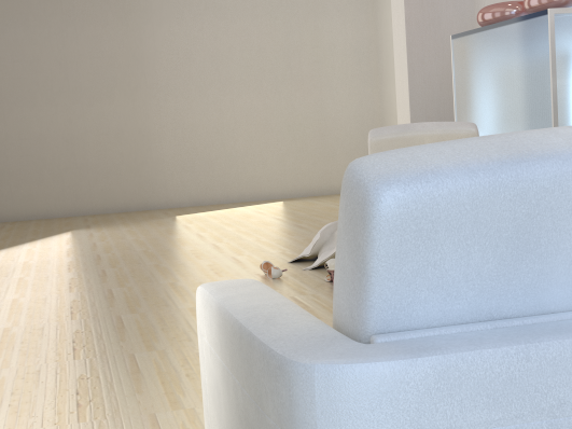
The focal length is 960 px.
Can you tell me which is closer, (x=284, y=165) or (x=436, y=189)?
(x=436, y=189)

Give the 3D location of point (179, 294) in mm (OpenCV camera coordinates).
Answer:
(-592, 446, 5303)

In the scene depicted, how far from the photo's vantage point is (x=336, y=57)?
39.2 feet

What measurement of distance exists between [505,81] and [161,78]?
539 cm

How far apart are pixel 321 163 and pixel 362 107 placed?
34.7 inches

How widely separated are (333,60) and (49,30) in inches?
136

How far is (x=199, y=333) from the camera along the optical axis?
6.78 ft

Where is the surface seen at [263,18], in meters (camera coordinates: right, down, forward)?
(-0.28, -2.39, 11.69)

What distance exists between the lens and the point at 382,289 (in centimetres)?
137

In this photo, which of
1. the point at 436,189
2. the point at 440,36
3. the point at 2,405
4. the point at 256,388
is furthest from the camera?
the point at 440,36

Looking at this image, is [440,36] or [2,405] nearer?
[2,405]

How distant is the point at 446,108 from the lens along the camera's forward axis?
9.11m

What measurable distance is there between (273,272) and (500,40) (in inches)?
110

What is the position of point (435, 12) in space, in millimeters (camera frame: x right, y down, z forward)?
(1411, -1902, 9014)

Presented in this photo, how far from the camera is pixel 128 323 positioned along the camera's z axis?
4573mm

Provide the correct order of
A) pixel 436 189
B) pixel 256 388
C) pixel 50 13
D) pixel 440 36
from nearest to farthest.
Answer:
pixel 436 189 < pixel 256 388 < pixel 440 36 < pixel 50 13

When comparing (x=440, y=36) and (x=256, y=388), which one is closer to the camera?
(x=256, y=388)

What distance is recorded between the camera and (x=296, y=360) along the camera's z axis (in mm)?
1302

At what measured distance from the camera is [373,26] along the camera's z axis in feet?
39.4

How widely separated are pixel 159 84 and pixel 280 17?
170 centimetres

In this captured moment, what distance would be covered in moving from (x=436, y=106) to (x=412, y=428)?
8.02 m

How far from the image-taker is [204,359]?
2039 mm

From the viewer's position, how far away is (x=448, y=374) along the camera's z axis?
1.28 metres
